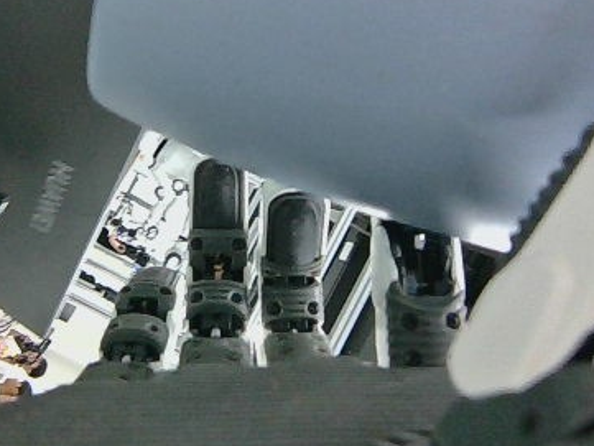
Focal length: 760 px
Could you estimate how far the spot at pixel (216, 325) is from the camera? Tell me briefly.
That's 7.8 inches.
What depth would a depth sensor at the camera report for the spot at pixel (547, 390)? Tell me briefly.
It's roughly 2.9 inches from the lens.
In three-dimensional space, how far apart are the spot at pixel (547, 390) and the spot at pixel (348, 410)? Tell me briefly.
Approximately 0.9 inches.
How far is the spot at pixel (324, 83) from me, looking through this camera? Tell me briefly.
About 4.4 inches from the camera.
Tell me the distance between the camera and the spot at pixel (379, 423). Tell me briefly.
I'd say 3.4 inches.
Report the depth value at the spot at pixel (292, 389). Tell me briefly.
Roughly 3.6 inches from the viewpoint.
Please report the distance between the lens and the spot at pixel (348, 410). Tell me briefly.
3.5 inches, roughly.
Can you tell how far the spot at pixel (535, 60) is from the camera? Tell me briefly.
About 4.0 inches from the camera.
